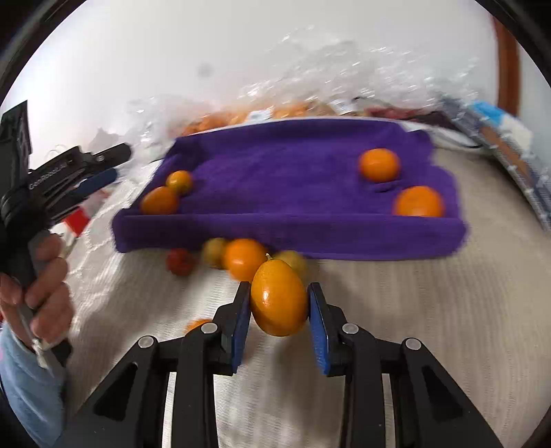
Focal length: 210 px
Q: Which is the more faraway one, point (x=117, y=314) or point (x=345, y=110)?
A: Point (x=345, y=110)
Q: Please determine how far apart point (x=345, y=110) and point (x=178, y=147) are.
A: Approx. 0.275 m
Q: Tell which is farther away: point (x=266, y=138) or point (x=195, y=340).
A: Point (x=266, y=138)
Q: Of point (x=343, y=248) and point (x=174, y=171), which one is farther from the camera?
A: Point (x=174, y=171)
Q: How far does the camera sit from point (x=178, y=147)?
A: Approx. 0.276 m
Q: Judging from the image, how far is point (x=343, y=248) from point (x=174, y=171)?
A: Approx. 0.249 m
